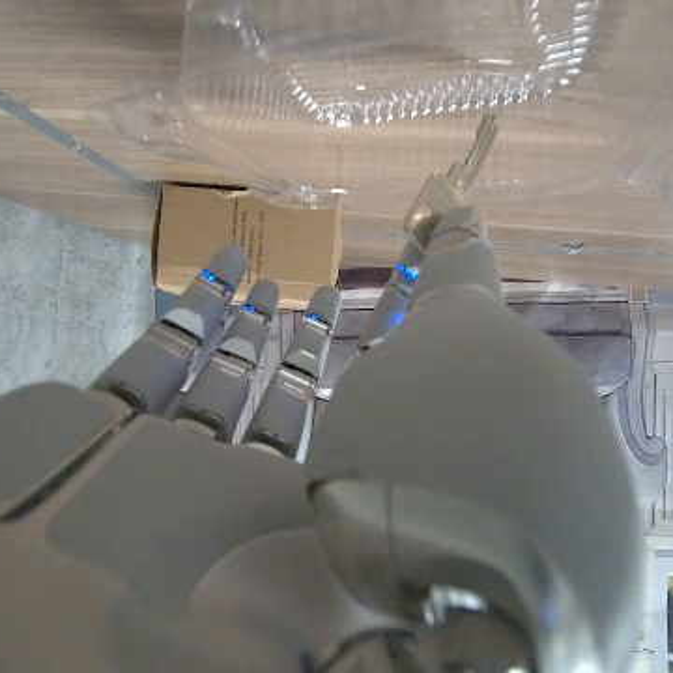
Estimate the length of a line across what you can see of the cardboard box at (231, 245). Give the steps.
Real size: about 15.5 cm
Opposite edges: (155, 235), (338, 260)
Apparent size = sqrt((338 - 155)^2 + (260 - 235)^2) = 185 px
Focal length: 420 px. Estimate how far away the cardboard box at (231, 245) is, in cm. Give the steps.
Distance = focal length * real size / apparent size = 420 * 15.5 / 185 = 35.2 cm
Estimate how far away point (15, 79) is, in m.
0.21
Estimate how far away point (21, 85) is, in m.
0.21
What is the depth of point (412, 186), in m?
0.30
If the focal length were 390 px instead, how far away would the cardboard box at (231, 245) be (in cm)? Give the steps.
Distance = focal length * real size / apparent size = 390 * 15.5 / 185 = 32.7 cm
